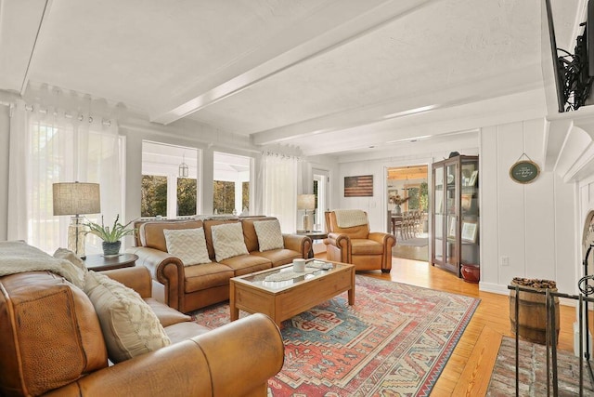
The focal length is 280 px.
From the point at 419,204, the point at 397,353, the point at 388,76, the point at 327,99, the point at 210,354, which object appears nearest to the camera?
the point at 210,354

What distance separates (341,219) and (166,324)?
3.76 metres

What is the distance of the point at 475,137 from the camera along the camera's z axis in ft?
15.4

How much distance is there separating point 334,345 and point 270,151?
3.66 metres

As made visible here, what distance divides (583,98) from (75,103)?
160 inches

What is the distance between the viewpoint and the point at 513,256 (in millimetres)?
3531

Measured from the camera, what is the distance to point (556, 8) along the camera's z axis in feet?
5.57

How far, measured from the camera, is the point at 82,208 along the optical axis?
245 centimetres

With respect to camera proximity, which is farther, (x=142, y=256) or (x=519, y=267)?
(x=519, y=267)

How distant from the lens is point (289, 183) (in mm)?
5465

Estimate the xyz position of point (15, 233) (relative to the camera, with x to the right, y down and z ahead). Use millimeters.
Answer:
(-2630, 329, 2639)

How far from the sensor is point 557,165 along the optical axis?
2.13 metres

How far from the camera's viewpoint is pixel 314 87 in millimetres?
2934

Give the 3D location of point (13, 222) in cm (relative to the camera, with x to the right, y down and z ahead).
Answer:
(-264, 22, 263)

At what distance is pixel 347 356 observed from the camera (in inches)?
81.4

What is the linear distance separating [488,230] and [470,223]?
0.74m

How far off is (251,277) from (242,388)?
165cm

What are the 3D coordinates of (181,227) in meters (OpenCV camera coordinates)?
(-1.34, 0.33, 3.28)

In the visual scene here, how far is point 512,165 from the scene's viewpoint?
3525 millimetres

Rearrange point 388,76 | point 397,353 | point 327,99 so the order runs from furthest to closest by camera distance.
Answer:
point 327,99 → point 388,76 → point 397,353

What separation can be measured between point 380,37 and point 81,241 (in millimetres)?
3215

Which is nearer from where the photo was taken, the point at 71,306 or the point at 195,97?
the point at 71,306

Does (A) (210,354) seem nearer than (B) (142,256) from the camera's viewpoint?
Yes
